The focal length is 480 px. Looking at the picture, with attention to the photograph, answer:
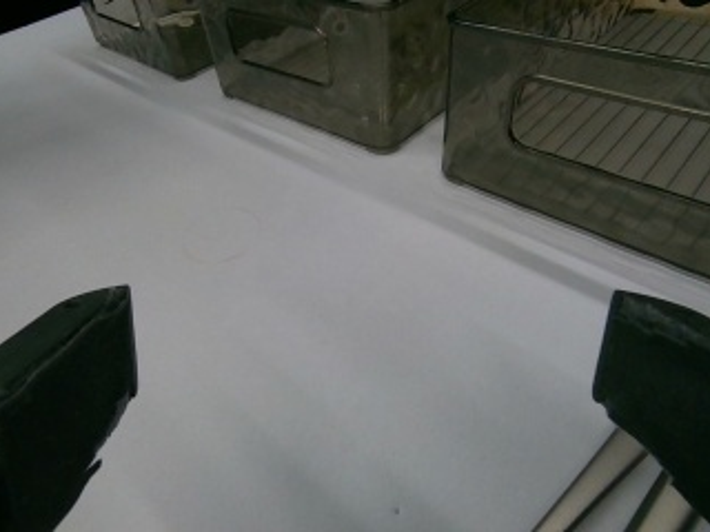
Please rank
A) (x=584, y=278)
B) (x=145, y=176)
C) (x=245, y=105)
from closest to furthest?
1. (x=584, y=278)
2. (x=145, y=176)
3. (x=245, y=105)

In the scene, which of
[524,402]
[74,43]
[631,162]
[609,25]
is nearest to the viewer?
[524,402]

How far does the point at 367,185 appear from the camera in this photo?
247 mm

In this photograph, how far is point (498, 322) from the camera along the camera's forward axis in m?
0.183

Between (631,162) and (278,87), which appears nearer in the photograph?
(631,162)

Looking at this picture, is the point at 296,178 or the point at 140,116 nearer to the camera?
the point at 296,178

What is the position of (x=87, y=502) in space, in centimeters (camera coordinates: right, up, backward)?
(-8.5, -7.5, -14.6)

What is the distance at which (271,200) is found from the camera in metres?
0.245

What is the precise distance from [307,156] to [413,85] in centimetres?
6.8

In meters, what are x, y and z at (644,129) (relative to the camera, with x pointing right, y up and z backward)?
(0.148, 0.070, -0.260)

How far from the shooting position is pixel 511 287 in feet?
0.639

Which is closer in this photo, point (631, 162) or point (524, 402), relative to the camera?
point (524, 402)

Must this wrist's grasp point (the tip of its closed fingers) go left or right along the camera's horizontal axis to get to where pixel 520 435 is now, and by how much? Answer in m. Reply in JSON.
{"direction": "right", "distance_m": 0.051}

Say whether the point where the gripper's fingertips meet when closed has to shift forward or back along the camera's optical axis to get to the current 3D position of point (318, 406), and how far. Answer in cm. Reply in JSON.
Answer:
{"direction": "forward", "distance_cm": 5.2}

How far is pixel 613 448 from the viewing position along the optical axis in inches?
5.79

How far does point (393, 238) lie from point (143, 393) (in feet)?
0.400

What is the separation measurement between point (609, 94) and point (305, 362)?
141 millimetres

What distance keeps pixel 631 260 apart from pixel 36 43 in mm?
547

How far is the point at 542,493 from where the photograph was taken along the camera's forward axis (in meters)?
0.141

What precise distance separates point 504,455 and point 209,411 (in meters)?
0.097

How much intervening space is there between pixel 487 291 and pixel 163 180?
186 mm

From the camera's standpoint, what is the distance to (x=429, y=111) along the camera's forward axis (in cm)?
27.3

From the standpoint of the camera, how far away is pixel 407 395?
0.165 metres

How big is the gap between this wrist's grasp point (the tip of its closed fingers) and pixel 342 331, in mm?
75

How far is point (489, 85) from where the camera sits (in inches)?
7.81

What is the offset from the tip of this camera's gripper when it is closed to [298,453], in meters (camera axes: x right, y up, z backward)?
(-0.017, -0.054, -0.041)

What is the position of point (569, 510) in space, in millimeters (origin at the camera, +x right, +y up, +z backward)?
(58, -67, -137)
